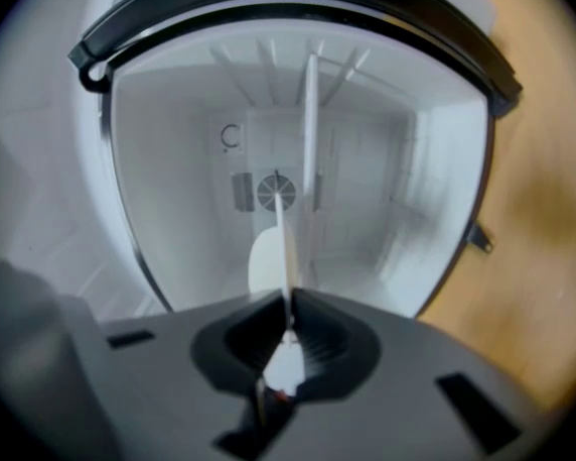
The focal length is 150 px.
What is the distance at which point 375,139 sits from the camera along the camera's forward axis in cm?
25.1

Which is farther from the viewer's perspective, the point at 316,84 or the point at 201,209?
the point at 201,209

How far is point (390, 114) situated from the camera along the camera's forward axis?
0.195 m

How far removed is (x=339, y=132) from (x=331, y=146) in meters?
0.032

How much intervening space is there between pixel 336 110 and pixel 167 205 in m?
0.322

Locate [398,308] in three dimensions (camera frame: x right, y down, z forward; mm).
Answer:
(215, 157, 245)

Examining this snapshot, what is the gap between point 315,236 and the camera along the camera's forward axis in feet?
1.176

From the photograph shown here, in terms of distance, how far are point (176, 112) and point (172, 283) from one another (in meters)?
0.239

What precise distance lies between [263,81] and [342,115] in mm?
177

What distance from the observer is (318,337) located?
8.1 centimetres

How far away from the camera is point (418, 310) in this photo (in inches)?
8.15

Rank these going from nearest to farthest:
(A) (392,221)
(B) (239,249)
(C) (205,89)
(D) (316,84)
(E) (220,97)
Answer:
(D) (316,84) → (C) (205,89) → (E) (220,97) → (A) (392,221) → (B) (239,249)

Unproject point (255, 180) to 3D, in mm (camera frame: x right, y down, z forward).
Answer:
(-68, -103, 296)

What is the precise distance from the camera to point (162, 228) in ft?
0.535

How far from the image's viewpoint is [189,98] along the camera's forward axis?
0.462ft

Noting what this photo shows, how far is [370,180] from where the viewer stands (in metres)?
0.293

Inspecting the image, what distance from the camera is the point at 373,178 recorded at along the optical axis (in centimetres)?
29.1

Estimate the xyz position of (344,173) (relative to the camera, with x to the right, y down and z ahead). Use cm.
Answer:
(11.8, -11.7, 28.7)

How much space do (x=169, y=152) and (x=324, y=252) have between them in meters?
0.374

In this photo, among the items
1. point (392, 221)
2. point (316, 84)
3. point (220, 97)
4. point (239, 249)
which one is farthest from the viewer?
point (239, 249)

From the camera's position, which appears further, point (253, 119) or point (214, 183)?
point (214, 183)

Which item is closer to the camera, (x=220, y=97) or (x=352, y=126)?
(x=220, y=97)

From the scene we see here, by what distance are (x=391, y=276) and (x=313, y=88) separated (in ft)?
1.153
